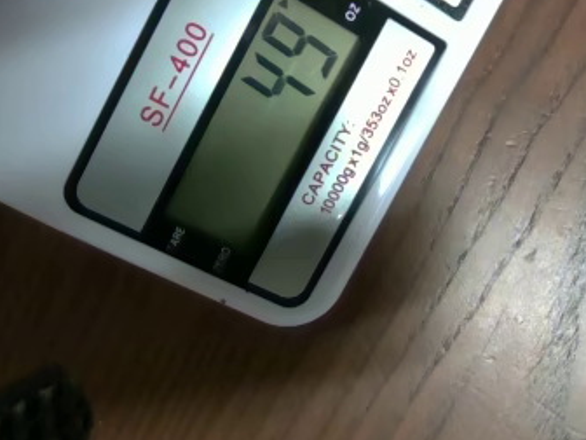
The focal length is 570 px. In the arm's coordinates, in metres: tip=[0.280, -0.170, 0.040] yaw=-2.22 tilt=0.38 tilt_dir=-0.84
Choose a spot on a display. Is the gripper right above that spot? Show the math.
Display: pixel (285, 81)
Spot straight below the gripper: (336, 317)
Error right in the image ~ -0.012 m
Error up in the image ~ 0.057 m
Image right, in the arm's axes = (cos(yaw), sin(yaw)) = (cos(-2.22), sin(-2.22)) = (-0.605, -0.797)
Image up, in the arm's axes = (-sin(yaw), cos(yaw)) = (0.797, -0.605)
Move = error right * image right + error up * image up = -0.012 * (-0.605, -0.797) + 0.057 * (0.797, -0.605) = (0.053, -0.025) m
Goal = tip + move = (0.280, -0.170) + (0.053, -0.025) = (0.333, -0.195) m
Distance to move = sqrt(0.053**2 + (-0.025)**2) = 0.059 m
Lined up (within 0.02 m)? 0.059 >= 0.02, so no
